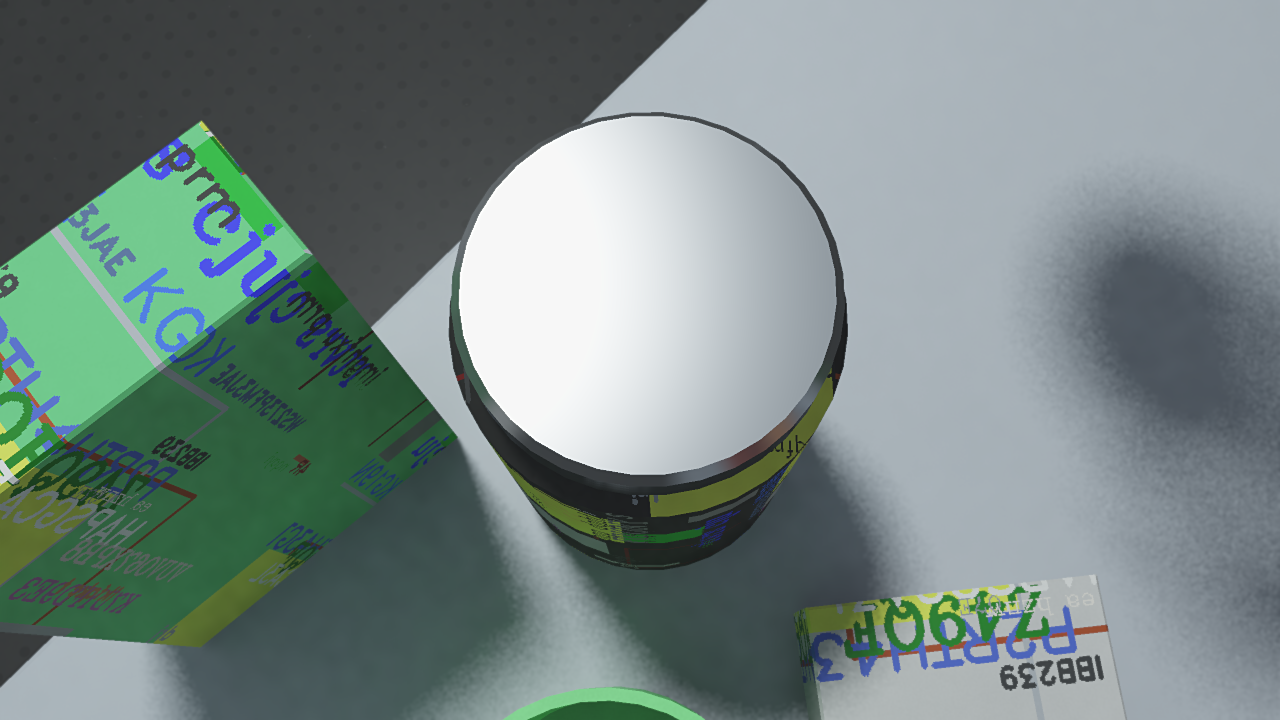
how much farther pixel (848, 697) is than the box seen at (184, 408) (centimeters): 9.9
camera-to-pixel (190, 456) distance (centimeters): 25.0
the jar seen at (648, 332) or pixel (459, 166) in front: jar seen at (648, 332)
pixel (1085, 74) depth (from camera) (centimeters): 41.2
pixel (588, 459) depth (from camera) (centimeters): 23.0
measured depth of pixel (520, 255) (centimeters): 24.1
